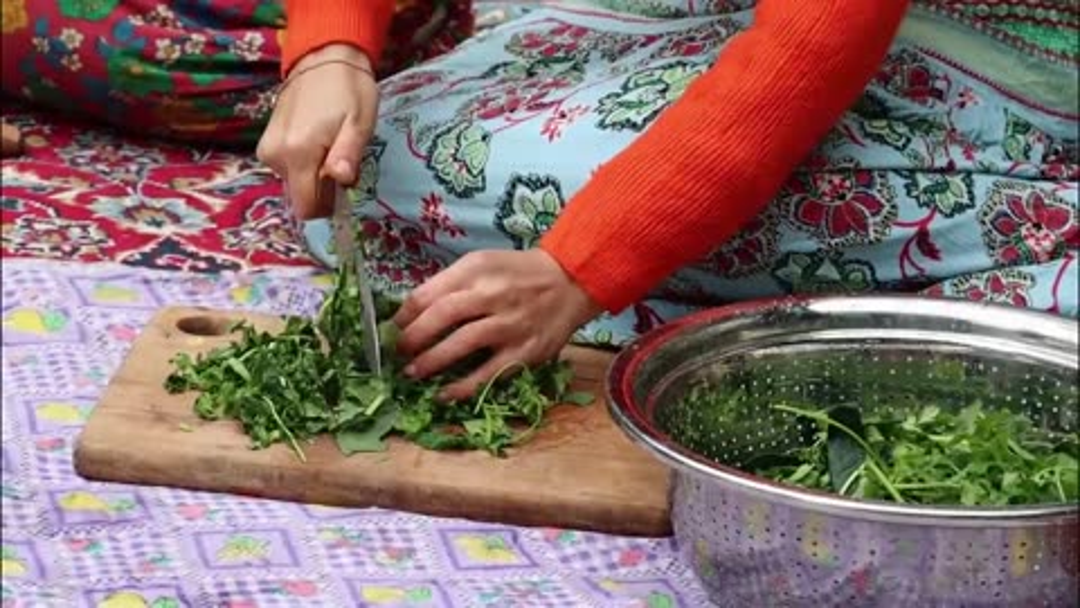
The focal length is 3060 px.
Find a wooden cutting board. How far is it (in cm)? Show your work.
Pixel: (390, 480)
Endpoints: (93, 413), (664, 489)
Apparent size = √((664 - 93)² + (489 - 413)²) = 576 px
Actual size ≈ 37.1 cm
Depth = focal length · actual size / apparent size = 3060 · 37.1 / 576 = 197.1 cm
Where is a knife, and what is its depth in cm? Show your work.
Pixel: (358, 269)
Endpoints: (331, 181), (379, 374)
Apparent size = √((379 - 331)² + (374 - 181)²) = 199 px
Actual size ≈ 13.0 cm
Depth = focal length · actual size / apparent size = 3060 · 13.0 / 199 = 199.9 cm
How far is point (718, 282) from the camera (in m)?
2.22
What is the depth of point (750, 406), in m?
1.93
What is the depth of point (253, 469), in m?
1.96
